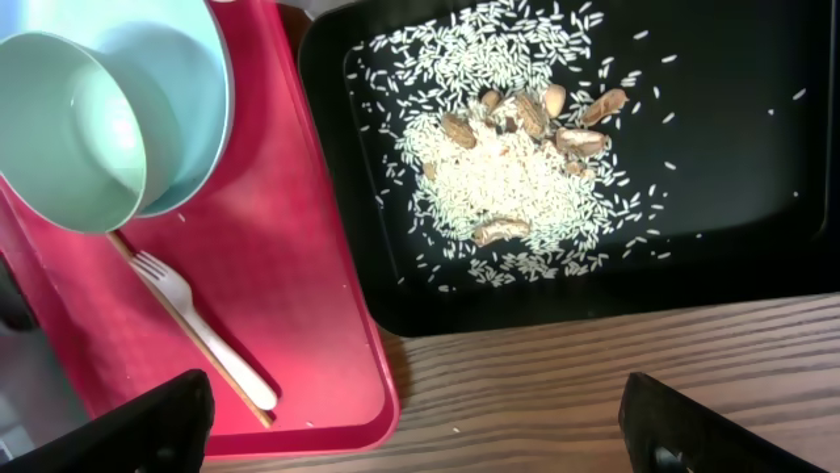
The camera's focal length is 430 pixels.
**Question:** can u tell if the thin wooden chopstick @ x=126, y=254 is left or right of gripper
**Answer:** Left.

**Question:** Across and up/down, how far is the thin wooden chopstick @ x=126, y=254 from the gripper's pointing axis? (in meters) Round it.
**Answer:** Left 0.23 meters, down 0.08 meters.

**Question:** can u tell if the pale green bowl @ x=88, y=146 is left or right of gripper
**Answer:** Left.

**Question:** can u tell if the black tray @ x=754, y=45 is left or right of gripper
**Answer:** Right.

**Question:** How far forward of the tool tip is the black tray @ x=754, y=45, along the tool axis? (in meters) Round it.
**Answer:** About 0.16 meters.

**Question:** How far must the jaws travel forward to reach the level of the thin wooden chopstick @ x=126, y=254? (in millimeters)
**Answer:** About 219 millimeters.

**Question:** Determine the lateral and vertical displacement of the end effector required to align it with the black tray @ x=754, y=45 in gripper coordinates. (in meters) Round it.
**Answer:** Right 0.17 meters, up 0.07 meters.

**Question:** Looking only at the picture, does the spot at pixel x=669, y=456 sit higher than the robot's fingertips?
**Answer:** No.

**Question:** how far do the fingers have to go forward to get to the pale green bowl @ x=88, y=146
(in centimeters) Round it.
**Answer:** About 23 centimeters.

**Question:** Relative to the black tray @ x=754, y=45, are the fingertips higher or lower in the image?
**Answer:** Lower.

